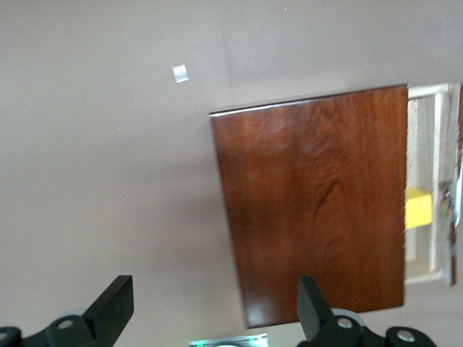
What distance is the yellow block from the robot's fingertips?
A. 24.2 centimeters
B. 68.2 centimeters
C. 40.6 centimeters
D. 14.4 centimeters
C.
